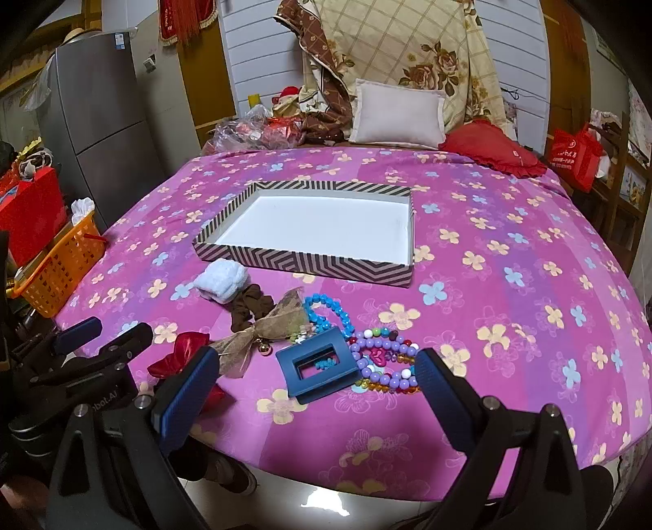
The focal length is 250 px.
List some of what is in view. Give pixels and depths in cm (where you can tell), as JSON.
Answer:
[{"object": "small bell", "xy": [265, 348], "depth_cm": 25.1}, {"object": "striped box", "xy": [310, 265], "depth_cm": 31.8}, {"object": "pink flowered worktop", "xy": [509, 326], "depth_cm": 22.7}, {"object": "blue beaded bracelet", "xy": [326, 310]}]

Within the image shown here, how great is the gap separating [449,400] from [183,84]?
1899mm

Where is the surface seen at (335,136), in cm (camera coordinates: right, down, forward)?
(9.2, -61.0, 94.1)

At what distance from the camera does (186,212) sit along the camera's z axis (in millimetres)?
555

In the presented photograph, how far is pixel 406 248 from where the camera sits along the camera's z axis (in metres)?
0.348

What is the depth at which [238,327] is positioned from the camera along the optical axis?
26.2 centimetres

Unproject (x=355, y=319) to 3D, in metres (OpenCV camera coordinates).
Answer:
(0.046, 0.046, 0.273)

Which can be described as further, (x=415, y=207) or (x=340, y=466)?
(x=415, y=207)

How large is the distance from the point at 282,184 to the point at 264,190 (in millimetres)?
47

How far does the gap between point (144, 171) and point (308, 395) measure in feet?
5.247

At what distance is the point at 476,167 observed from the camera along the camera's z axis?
23.30 inches

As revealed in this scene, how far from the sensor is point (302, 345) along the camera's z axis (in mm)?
218

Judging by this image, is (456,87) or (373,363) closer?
(373,363)

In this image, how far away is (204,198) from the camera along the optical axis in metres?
0.599

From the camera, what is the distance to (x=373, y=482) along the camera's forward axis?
149mm

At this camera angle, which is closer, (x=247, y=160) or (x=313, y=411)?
(x=313, y=411)

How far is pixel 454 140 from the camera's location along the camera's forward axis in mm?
729
